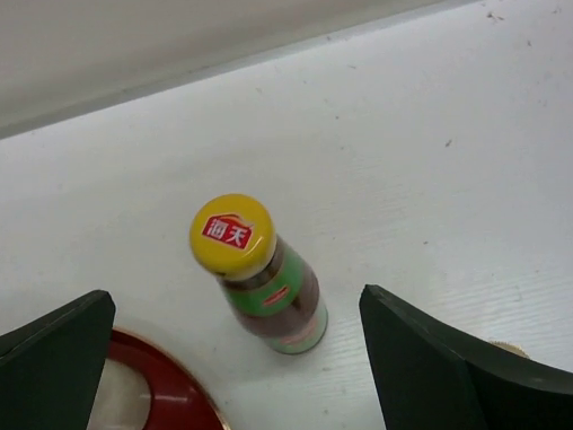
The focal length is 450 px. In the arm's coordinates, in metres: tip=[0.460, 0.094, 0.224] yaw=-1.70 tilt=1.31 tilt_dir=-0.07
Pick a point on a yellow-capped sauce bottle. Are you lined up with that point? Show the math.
Yellow-capped sauce bottle: pixel (266, 281)
Where the gripper would land if lowered straight down: (309, 376)
Gap right in the image: about 0.003 m
Gap up in the image: about 0.018 m
Image right, in the arm's axes = (cos(yaw), sin(yaw)) = (cos(-1.70), sin(-1.70)) = (-0.129, -0.992)
Image up, in the arm's axes = (-sin(yaw), cos(yaw)) = (0.992, -0.129)
Move = gap right * image right + gap up * image up = 0.003 * (-0.129, -0.992) + 0.018 * (0.992, -0.129) = (0.017, -0.005) m
Goal = tip + move = (0.460, 0.094) + (0.017, -0.005) = (0.477, 0.089) m
Length of the move = sqrt(0.017^2 + (-0.005)^2) = 0.018 m
Lined up (within 0.02 m)? 0.018 < 0.02, so yes
